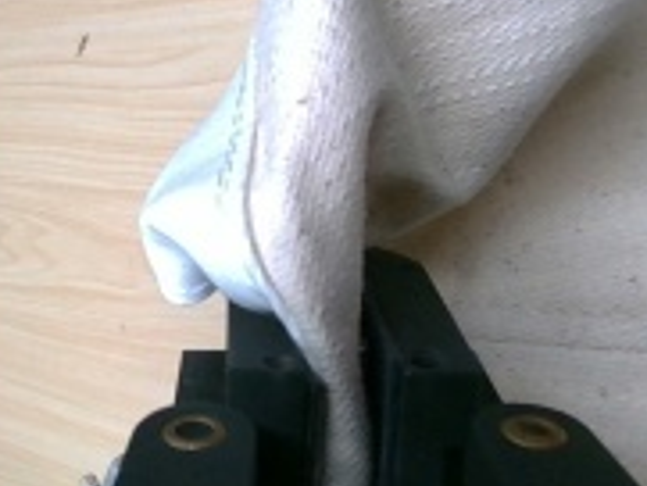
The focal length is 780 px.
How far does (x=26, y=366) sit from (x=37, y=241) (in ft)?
0.280

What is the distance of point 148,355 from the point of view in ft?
1.495

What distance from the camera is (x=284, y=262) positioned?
83 millimetres

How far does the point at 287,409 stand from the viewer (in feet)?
0.265

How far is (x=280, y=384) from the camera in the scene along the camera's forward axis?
80 mm

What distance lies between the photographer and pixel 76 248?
19.09 inches

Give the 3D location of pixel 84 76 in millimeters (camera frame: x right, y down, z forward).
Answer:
(-152, -105, 482)

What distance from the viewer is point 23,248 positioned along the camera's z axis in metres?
0.510

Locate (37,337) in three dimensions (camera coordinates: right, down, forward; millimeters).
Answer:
(-191, 63, 502)

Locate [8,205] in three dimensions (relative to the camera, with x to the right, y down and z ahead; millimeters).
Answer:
(-216, -26, 517)

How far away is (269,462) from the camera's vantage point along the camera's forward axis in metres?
0.082

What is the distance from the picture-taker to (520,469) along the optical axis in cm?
6.9

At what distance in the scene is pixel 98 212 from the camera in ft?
1.561
